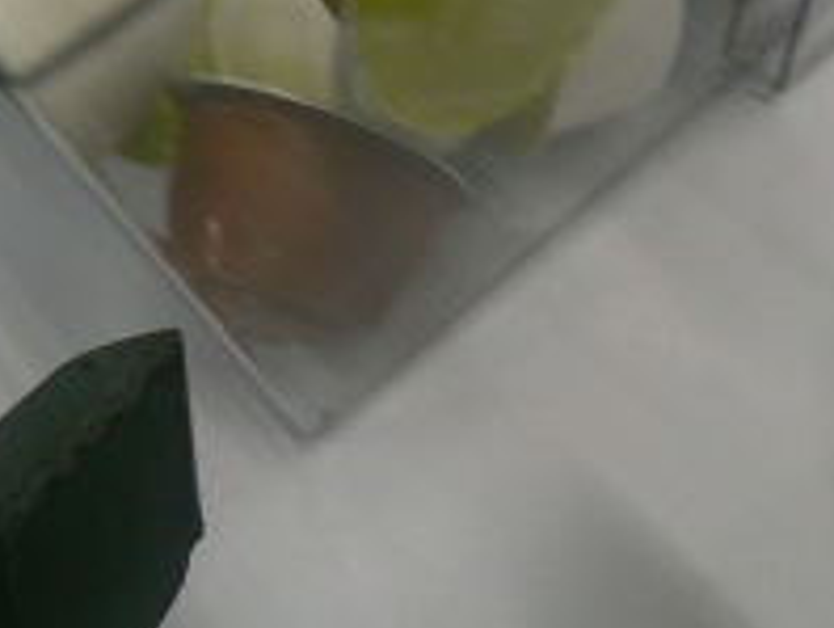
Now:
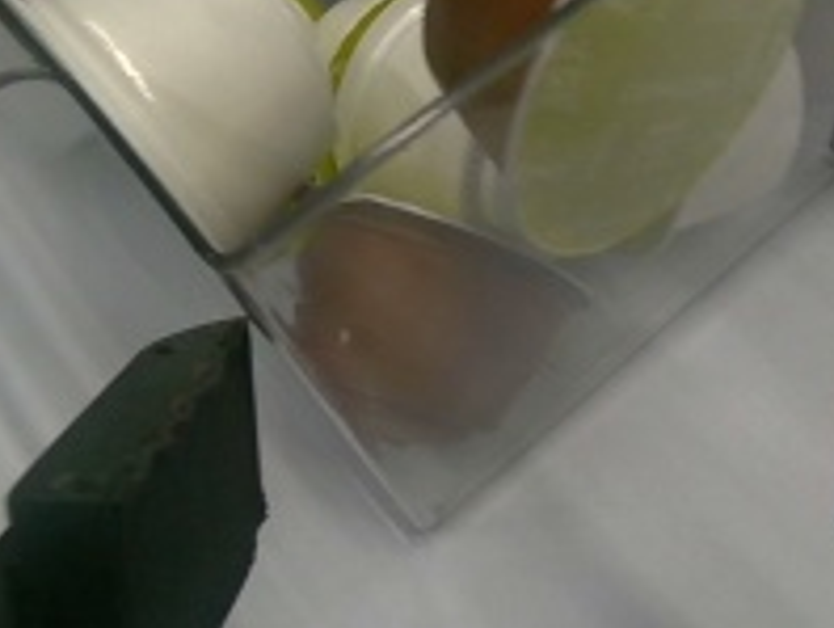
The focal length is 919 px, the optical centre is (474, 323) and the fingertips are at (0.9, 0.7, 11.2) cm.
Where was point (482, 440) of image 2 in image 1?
[365, 341]
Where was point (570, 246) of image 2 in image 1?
[430, 123]
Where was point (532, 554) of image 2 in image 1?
[425, 461]
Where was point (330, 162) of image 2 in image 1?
[202, 56]
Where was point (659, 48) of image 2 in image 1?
out of view
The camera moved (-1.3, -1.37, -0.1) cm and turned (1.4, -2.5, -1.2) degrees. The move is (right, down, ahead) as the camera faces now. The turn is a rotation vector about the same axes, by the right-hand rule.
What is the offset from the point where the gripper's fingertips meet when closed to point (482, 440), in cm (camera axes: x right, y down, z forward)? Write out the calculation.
Same point in image 1: (365, 341)
Lens distortion: small
Without the rotation = (365, 341) rotated by (-1.4, 2.5, 1.2) degrees = (405, 361)
Shift in y = 361 − 440 = -79 px
Pixels from centre = 361 − 323 = 38 px
Depth = (focal length × move down − pixels from centre × move ahead) ÷ shift = (919 × (-1.37) − 38 × (-0.1)) ÷ (-79) = (-1259.03 − (-3.8)) ÷ (-79) = -1255.23 ÷ (-79) = 15.9 cm
Right of the camera = (x − centre x) × depth ÷ focal length = (482 − 474) × 15.9 ÷ 919 = 0.1 cm
Down from the camera = (y − centre y) × depth ÷ focal length = (440 − 323) × 15.9 ÷ 919 = 2.0 cm
From the fingertips = (right, down, depth) − fingertips = (0.1, 2.0, 15.9) − (0.9, 0.7, 11.2) = (-0.8, 1.3, 4.7) cm
If I closed now, would that point be between the fingertips? no
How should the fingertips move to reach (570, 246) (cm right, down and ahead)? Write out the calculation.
Same point in image 1: (430, 123)
Lens distortion: small
Without the rotation = (430, 123) rotated by (-1.4, 2.5, 1.2) degrees = (474, 146)
Shift in y = 146 − 246 = -100 px
Pixels from centre = 146 − 323 = -177 px
Depth = (focal length × move down − pixels from centre × move ahead) ÷ shift = (919 × (-1.37) − (-177) × (-0.1)) ÷ (-100) = (-1259.03 − 17.7) ÷ (-100) = -1276.73 ÷ (-100) = 12.8 cm
Right of the camera = (x − centre x) × depth ÷ focal length = (570 − 474) × 12.8 ÷ 919 = 1.3 cm
Down from the camera = (y − centre y) × depth ÷ focal length = (246 − 323) × 12.8 ÷ 919 = -1.1 cm
From the fingertips = (right, down, depth) − fingertips = (1.3, -1.1, 12.8) − (0.9, 0.7, 11.2) = (0.4, -1.8, 1.6) cm
If I closed now, would that point be between the fingertips? no
